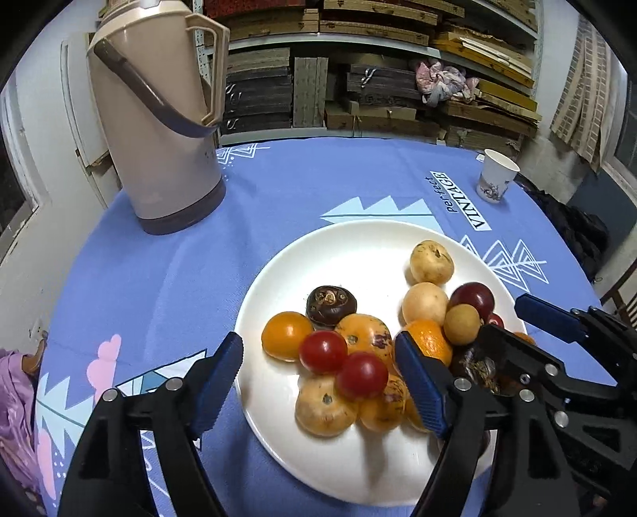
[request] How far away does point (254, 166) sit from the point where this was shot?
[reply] approximately 39.7 cm
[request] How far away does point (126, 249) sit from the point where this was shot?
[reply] approximately 27.9 cm
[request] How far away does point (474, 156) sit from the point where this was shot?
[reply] approximately 48.4 cm
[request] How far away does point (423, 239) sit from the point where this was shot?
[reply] approximately 24.5 cm
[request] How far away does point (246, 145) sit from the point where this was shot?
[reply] approximately 44.9 cm
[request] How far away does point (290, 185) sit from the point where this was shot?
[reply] approximately 36.0 cm
